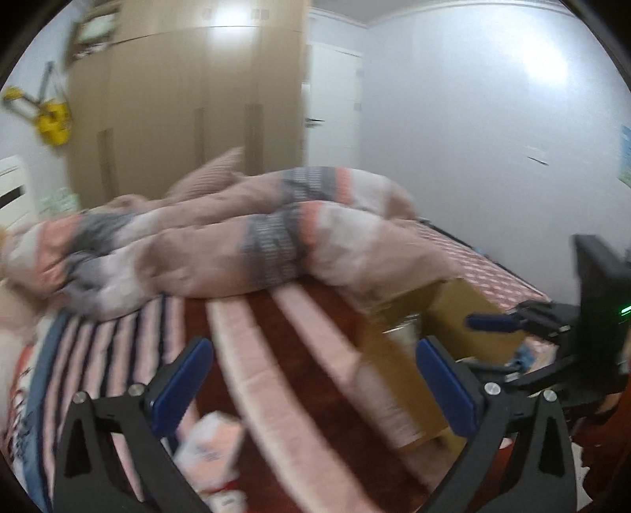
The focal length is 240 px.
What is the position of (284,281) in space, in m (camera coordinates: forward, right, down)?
(0.587, -0.072, 0.034)

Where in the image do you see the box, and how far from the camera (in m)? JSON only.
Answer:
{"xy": [398, 374], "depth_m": 0.219}

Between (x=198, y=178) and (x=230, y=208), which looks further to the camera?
(x=198, y=178)

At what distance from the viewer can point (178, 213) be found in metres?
0.59

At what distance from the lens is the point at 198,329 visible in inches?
17.61

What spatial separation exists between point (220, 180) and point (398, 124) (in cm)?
223.2

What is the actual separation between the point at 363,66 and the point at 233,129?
1.96 meters

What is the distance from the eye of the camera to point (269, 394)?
1.091 feet

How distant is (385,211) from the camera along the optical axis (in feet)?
2.47

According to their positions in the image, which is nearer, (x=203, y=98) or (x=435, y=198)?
(x=203, y=98)

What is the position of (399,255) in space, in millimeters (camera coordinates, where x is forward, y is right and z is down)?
(462, 169, -22)

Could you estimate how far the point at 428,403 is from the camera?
0.19 m

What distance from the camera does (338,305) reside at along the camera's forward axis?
516 mm

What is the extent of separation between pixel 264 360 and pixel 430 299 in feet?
0.93

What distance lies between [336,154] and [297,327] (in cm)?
274.6

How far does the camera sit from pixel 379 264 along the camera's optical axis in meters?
0.46

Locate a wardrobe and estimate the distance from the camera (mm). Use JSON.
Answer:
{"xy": [189, 110], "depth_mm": 1394}

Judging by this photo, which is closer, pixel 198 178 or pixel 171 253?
pixel 171 253

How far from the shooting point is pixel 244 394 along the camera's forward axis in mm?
328
